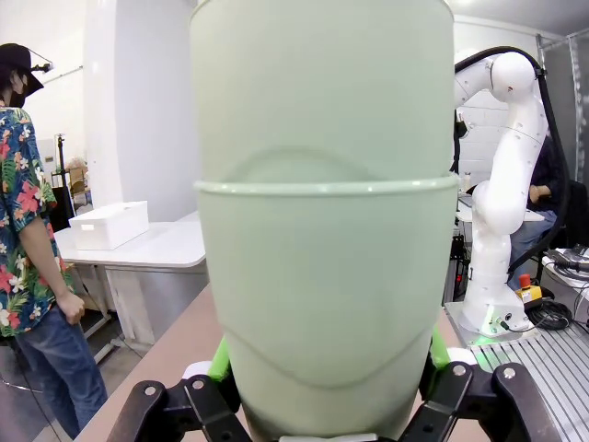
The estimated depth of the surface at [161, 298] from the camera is 218 cm.
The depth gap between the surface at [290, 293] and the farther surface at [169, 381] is 44 cm.
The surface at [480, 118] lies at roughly 324 cm from the camera.
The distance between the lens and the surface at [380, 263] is 7 cm.
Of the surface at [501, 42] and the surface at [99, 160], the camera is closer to the surface at [99, 160].
